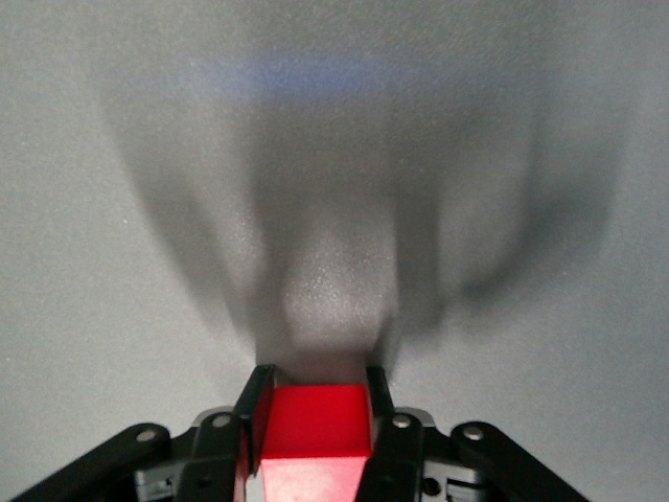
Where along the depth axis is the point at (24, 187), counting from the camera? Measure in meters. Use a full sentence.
The range from the camera to the point at (24, 187) is 0.12 m.
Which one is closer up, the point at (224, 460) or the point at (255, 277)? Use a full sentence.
The point at (224, 460) and the point at (255, 277) differ in depth, and the closer of them is the point at (224, 460).
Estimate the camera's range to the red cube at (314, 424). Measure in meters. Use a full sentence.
The distance from the camera to the red cube at (314, 424) comes out to 0.13 m.
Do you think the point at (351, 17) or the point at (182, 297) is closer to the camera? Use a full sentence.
Of the two, the point at (351, 17) and the point at (182, 297), the one nearest the camera is the point at (351, 17).
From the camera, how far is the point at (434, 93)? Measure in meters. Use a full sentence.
Seen from the camera, the point at (434, 93) lies at a depth of 0.10 m.
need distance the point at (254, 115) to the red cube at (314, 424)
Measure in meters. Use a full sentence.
distance from the point at (254, 115) to the red cube at (314, 424) is roughly 0.10 m
